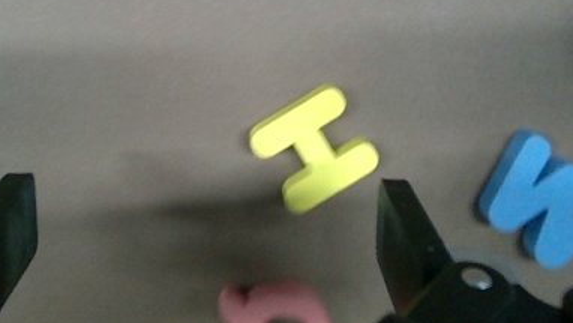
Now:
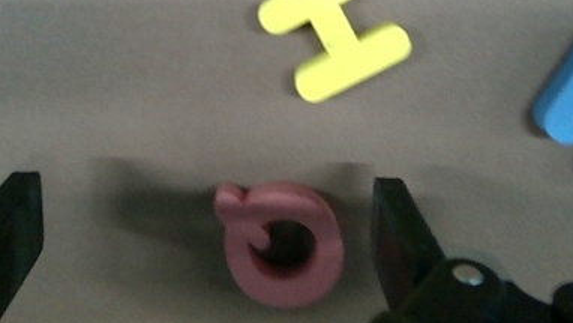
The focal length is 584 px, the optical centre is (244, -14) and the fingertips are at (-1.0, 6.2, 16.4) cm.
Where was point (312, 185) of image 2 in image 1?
[303, 281]
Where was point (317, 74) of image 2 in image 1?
[301, 188]
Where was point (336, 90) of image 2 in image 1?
[318, 201]
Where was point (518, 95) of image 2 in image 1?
[465, 192]
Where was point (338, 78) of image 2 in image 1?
[319, 190]
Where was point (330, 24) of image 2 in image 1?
[311, 145]
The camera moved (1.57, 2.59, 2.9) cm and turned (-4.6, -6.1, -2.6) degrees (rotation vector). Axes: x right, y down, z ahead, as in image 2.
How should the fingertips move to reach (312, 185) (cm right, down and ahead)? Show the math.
Match in image 1: (303, 281)
Lens distortion: small
Without the rotation = (303, 281) rotated by (4.6, 6.1, 2.6) degrees = (351, 232)
Disparity in y = 232 − 185 = 47 px
Pixels from centre = 232 − (-14) = 246 px
Depth = (focal length × move down − pixels from centre × move ahead) / disparity = (584 × 2.59 − 246 × 2.9) / 47 = (1512.56 − 713.4) / 47 = 799.16 / 47 = 17.0 cm
Right of the camera = (x − centre x) × depth / focal length = (312 − 244) × 17.0 / 584 = 2.0 cm
Down from the camera = (y − centre y) × depth / focal length = (185 − (-14)) × 17.0 / 584 = 5.8 cm
Offset = (right, down, depth) − fingertips = (2.0, 5.8, 17.0) − (-1.0, 6.2, 16.4) = (3.0, -0.4, 0.6) cm
Between the fingers? maybe
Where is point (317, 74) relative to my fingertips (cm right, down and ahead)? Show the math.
Match in image 1: (301, 188)
Lens distortion: small
Without the rotation = (301, 188) rotated by (4.6, 6.1, 2.6) degrees = (354, 143)
Disparity in y = 143 − 74 = 69 px
Pixels from centre = 143 − (-14) = 157 px
Depth = (focal length × move down − pixels from centre × move ahead) / disparity = (584 × 2.59 − 157 × 2.9) / 69 = (1512.56 − 455.3) / 69 = 1057.26 / 69 = 15.3 cm
Right of the camera = (x − centre x) × depth / focal length = (317 − 244) × 15.3 / 584 = 1.9 cm
Down from the camera = (y − centre y) × depth / focal length = (74 − (-14)) × 15.3 / 584 = 2.3 cm
Offset = (right, down, depth) − fingertips = (1.9, 2.3, 15.3) − (-1.0, 6.2, 16.4) = (2.9, -3.9, -1.1) cm
Between the fingers? no
